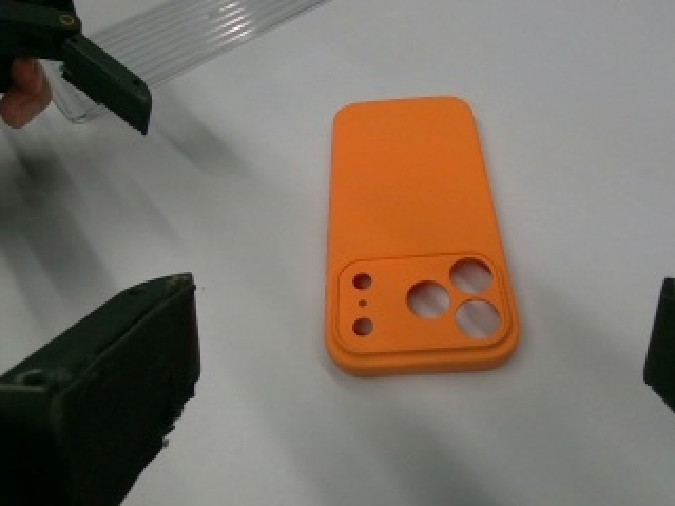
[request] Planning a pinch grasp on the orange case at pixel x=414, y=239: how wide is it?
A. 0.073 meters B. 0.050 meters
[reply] A
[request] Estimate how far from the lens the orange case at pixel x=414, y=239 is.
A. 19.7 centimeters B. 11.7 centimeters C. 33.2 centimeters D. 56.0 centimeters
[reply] A
